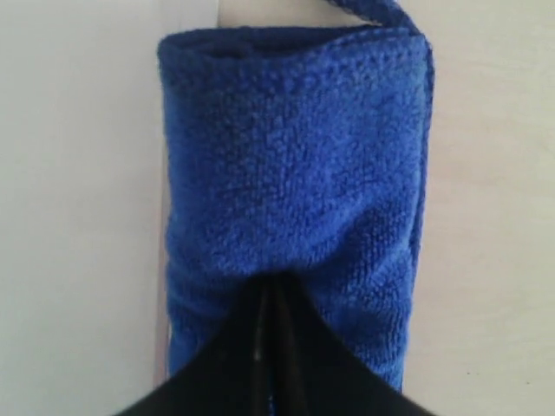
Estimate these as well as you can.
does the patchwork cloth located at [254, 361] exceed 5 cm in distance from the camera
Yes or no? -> No patchwork cloth in view, so I can't say.
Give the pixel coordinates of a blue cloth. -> [295, 165]
